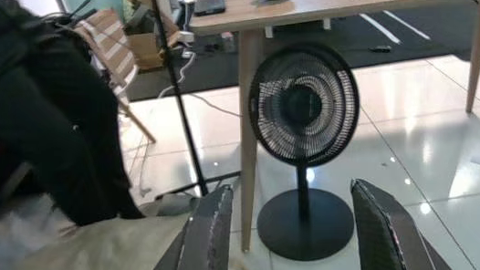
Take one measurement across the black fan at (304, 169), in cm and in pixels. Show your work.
True span ≈ 58.3 cm
Edges: (304, 44), (304, 260)
Span in the image = 260 - 44 = 216 px
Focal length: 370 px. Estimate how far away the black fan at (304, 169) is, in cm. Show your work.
Distance = focal length · true span / span in the image = 370 · 58.3 / 216 = 99.9 cm
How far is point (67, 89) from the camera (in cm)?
91.6
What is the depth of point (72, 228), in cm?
93.1
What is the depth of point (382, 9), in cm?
77.9
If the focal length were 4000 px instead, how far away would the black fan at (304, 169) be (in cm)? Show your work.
Distance = focal length · true span / span in the image = 4000 · 58.3 / 216 = 1079.6 cm
